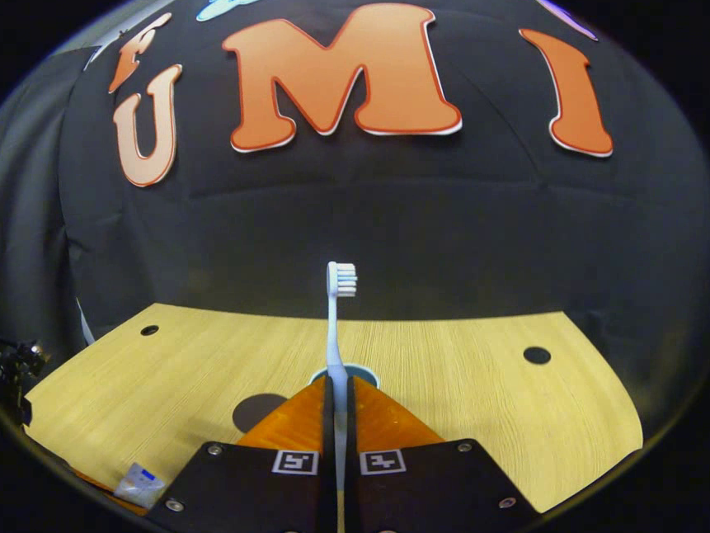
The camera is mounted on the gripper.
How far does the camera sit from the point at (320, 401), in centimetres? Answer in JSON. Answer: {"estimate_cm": 11.2}
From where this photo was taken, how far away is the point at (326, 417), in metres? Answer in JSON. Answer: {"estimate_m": 0.097}
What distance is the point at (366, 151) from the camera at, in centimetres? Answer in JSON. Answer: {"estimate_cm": 34.5}
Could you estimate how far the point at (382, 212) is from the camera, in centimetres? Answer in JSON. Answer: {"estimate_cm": 39.4}
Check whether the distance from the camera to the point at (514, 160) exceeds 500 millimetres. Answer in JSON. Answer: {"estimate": false}
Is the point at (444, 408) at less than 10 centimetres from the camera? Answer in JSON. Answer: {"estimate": false}
